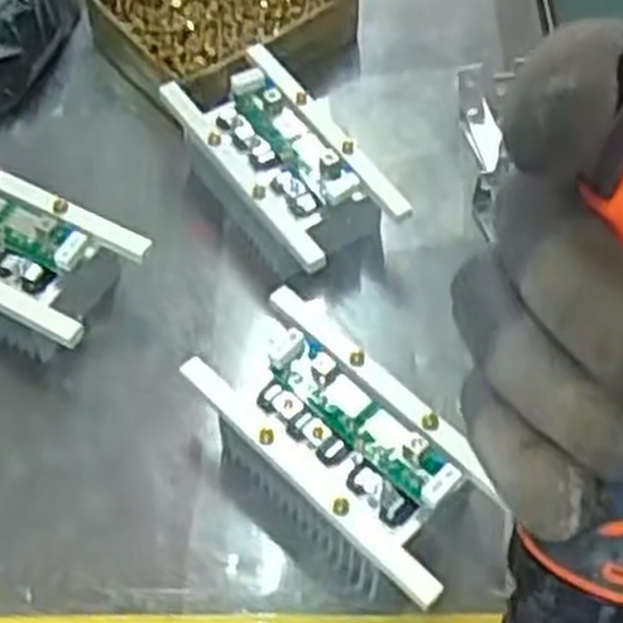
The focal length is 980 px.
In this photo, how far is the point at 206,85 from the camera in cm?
67.9

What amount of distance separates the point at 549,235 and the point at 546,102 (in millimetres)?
29

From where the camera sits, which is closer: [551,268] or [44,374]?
[551,268]

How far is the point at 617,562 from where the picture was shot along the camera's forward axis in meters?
0.203

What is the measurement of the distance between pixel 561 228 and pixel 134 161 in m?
0.583

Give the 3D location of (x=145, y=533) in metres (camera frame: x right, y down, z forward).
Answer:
(-0.090, 0.121, 0.545)

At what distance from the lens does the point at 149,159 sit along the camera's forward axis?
72.5 centimetres

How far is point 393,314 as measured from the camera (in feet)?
2.088

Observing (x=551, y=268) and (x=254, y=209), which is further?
(x=254, y=209)

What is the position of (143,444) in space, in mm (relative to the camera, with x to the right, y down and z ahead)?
(-97, 76, 575)

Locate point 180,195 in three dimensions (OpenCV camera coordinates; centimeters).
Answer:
(-9.4, -8.3, 70.1)

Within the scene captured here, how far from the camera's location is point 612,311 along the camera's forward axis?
175mm

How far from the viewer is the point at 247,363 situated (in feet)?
1.978

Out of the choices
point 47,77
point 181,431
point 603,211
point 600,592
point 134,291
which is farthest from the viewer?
point 47,77

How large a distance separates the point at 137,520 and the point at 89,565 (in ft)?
0.113

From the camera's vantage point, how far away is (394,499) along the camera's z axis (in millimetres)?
507

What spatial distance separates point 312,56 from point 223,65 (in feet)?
0.281

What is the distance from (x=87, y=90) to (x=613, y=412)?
2.139 ft

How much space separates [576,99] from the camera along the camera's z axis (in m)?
0.166

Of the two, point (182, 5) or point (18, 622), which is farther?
point (182, 5)

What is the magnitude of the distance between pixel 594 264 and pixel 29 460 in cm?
44.8

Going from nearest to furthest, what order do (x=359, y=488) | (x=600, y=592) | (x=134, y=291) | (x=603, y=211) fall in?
1. (x=603, y=211)
2. (x=600, y=592)
3. (x=359, y=488)
4. (x=134, y=291)

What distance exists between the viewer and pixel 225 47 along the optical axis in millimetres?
720
